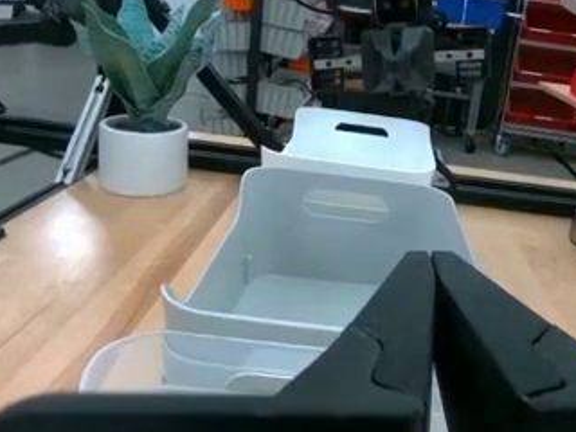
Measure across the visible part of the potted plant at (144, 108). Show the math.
Physical size ≈ 21.7 cm
Endpoints: (144, 8), (144, 195)
Size in the image = 195 - 8 = 187 px
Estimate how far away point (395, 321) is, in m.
0.075
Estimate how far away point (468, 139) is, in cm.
374.5
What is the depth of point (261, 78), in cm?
263.7
